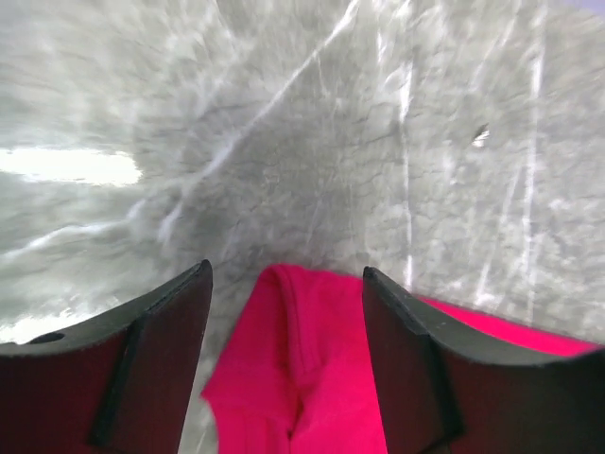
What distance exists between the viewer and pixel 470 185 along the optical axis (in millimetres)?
232

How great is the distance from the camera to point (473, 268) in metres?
0.24

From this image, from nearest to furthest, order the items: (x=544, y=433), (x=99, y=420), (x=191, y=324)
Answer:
(x=544, y=433)
(x=99, y=420)
(x=191, y=324)

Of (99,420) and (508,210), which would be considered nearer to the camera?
(99,420)

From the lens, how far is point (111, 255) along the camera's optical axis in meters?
0.17

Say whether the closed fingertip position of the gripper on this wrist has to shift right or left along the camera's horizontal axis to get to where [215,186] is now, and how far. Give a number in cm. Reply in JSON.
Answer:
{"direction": "left", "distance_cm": 3.6}

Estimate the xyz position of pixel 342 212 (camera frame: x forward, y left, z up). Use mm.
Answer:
(205, -23, 9)

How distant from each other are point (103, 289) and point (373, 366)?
4.98 inches

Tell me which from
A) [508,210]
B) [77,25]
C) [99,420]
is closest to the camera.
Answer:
[99,420]

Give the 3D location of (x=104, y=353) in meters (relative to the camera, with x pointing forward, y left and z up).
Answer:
(0.070, 0.038, -0.024)

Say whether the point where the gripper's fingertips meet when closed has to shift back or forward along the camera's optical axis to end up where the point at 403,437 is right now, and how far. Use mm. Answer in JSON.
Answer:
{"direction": "back", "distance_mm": 58}

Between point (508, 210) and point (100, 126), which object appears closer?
point (100, 126)

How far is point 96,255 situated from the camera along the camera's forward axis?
0.550 feet

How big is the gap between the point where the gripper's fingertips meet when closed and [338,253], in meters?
0.07

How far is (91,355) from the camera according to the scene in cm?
6.6

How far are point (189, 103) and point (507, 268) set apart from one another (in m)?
0.23

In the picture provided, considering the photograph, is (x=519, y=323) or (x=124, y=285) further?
(x=519, y=323)

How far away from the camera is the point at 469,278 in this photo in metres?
0.24

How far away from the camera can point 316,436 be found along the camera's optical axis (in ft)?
0.72

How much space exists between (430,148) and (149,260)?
0.17 metres

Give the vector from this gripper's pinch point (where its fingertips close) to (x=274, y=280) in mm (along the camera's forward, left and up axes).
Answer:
(47, 8, -9)

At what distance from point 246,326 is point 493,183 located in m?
0.18

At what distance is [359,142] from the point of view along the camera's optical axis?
0.20 m

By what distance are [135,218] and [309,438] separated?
6.32 inches

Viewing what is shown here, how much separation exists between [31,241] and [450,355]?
0.17 m

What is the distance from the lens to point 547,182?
0.833ft

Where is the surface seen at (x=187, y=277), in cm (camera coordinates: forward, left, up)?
(12.7, 3.9, -1.7)
